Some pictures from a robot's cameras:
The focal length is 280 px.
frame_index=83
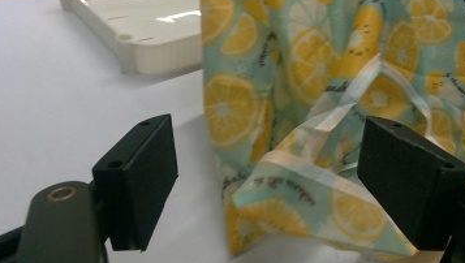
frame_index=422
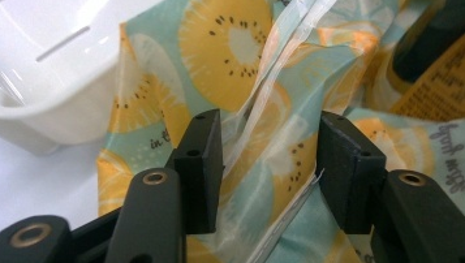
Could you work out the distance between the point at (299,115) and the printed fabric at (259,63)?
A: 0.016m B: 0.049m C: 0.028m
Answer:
C
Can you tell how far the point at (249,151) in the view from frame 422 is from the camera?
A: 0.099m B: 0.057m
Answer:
A
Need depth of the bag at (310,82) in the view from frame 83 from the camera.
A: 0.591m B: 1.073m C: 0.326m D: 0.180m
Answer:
D
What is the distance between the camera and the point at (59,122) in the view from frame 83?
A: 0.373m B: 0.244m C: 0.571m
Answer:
B
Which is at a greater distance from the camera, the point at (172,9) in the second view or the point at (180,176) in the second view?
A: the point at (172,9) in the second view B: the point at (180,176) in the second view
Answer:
A
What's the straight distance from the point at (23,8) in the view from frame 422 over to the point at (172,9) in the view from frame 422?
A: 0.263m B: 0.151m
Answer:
B
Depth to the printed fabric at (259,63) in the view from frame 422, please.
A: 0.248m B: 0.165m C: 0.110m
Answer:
C
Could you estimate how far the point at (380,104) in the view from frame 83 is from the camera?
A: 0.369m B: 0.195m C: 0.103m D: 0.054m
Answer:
B
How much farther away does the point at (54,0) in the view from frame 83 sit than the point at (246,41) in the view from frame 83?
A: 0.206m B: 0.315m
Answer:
A
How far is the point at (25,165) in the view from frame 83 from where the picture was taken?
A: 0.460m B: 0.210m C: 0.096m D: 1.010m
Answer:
B
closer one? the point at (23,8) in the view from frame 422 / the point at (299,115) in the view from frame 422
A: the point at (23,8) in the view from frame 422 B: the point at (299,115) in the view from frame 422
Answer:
B
